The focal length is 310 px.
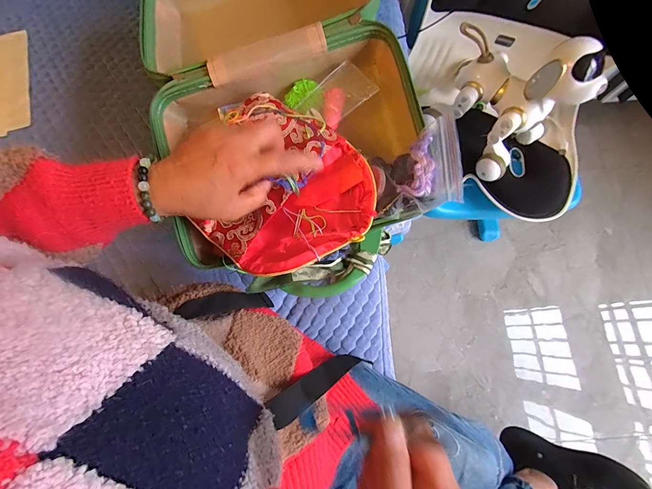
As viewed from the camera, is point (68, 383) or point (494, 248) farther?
point (494, 248)

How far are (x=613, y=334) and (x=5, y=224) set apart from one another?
2.886m

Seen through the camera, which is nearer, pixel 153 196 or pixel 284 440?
pixel 153 196

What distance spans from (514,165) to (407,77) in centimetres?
43.8

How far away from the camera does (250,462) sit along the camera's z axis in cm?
21.3

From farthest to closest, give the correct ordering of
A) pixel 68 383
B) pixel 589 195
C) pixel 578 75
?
pixel 589 195 > pixel 578 75 > pixel 68 383

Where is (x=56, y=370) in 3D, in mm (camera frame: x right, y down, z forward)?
(-137, 64, 156)

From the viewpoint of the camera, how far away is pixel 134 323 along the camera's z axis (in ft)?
0.642

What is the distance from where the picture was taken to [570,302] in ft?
3.084

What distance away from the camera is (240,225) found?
1.160 feet

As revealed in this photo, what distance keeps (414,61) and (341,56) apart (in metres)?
0.362

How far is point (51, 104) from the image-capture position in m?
0.626

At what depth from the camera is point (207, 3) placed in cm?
52.5

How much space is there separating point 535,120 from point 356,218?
1.437 ft

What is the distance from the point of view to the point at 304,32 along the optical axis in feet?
1.204

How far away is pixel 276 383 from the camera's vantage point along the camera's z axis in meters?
0.364

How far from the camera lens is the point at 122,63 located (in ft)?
2.139

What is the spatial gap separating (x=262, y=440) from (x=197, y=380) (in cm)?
8.8

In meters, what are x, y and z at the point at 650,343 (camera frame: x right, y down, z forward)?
(1.962, 0.596, 1.857)

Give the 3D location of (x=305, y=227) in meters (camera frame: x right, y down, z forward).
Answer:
(-0.024, -0.021, 0.369)

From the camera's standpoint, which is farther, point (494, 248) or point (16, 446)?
point (494, 248)

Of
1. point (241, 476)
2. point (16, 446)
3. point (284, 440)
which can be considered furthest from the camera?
point (284, 440)

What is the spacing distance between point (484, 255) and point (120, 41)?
3.629 feet
